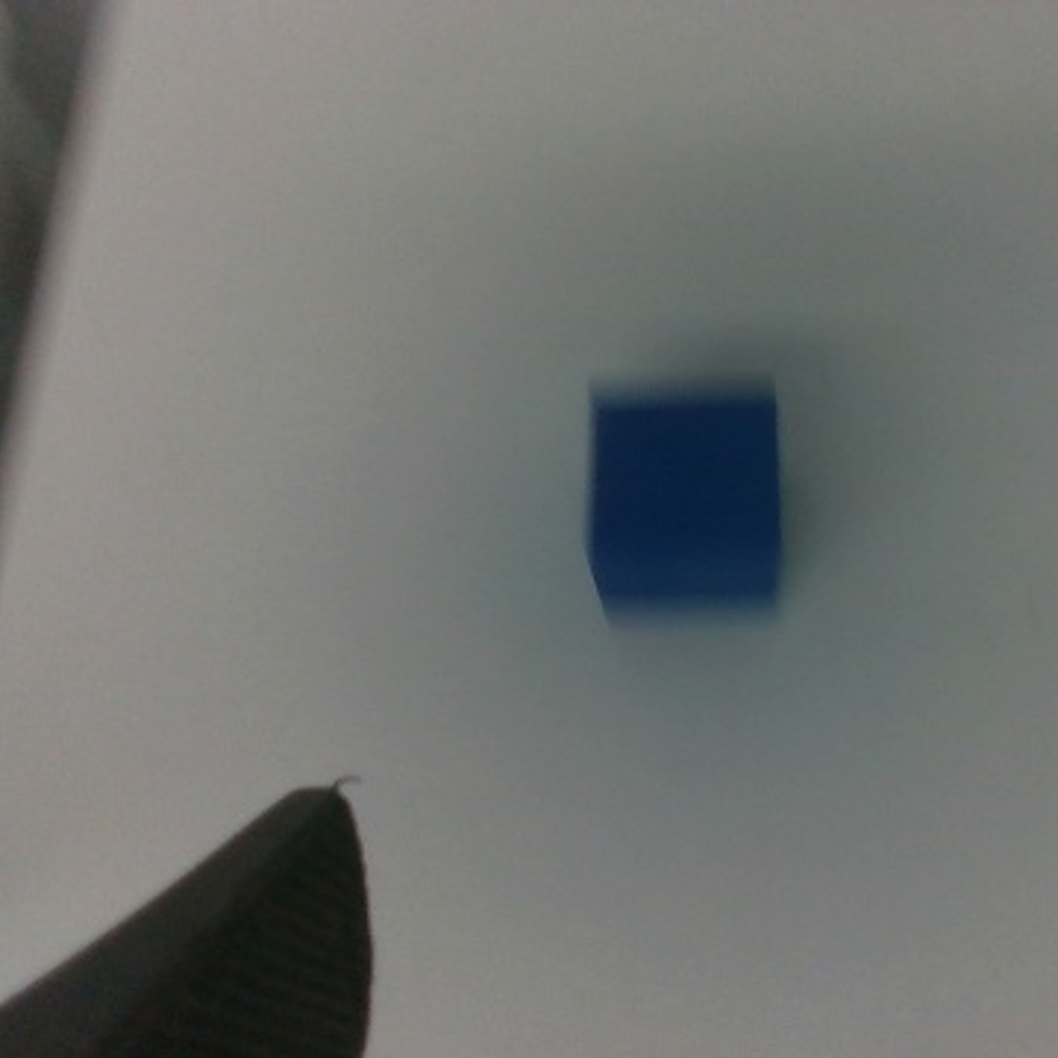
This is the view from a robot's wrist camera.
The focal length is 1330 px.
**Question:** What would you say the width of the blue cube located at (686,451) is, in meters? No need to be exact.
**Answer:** Close to 0.05 m.

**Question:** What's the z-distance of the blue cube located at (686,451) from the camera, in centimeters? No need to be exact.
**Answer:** 33 cm or so.

